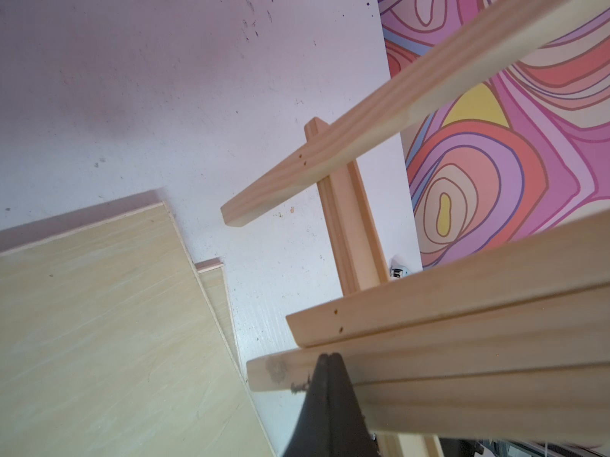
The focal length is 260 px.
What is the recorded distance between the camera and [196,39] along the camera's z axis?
10.22 inches

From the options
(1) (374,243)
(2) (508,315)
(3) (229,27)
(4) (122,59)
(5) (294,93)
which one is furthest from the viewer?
(5) (294,93)

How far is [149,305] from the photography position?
0.714 ft

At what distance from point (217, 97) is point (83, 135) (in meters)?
0.116

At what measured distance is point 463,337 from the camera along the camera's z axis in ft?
0.232

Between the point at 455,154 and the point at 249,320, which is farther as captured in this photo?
the point at 455,154

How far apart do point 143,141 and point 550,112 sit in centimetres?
55.4

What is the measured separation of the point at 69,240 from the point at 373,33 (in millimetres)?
521

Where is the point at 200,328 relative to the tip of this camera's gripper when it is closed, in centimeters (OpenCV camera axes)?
(-10.2, 3.5, 14.6)

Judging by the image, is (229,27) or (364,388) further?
(229,27)

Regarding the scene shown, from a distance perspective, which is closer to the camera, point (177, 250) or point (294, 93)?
point (177, 250)

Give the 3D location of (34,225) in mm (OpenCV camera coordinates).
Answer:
(-180, -2, 191)

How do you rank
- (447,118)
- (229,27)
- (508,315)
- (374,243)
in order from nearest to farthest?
(508,315), (374,243), (229,27), (447,118)

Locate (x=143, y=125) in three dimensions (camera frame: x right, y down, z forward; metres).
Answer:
(-0.136, -0.083, 0.231)

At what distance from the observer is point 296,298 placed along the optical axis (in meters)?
0.329

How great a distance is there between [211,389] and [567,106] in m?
0.589

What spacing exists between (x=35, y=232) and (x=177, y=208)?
0.088 meters

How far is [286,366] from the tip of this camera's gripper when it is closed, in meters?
0.037

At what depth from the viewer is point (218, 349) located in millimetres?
250

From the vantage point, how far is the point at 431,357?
76mm

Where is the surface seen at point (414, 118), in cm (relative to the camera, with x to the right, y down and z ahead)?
(4.7, -4.4, 10.4)

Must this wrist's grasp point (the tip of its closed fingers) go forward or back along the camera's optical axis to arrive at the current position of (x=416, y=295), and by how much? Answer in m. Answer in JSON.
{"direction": "back", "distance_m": 0.017}

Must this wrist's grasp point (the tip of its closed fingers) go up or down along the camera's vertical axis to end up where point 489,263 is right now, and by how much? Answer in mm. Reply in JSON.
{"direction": "up", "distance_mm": 40}

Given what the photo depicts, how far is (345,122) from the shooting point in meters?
0.118

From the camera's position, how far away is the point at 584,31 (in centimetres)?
32.0

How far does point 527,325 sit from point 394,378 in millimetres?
43

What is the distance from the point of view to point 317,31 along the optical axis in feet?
1.196
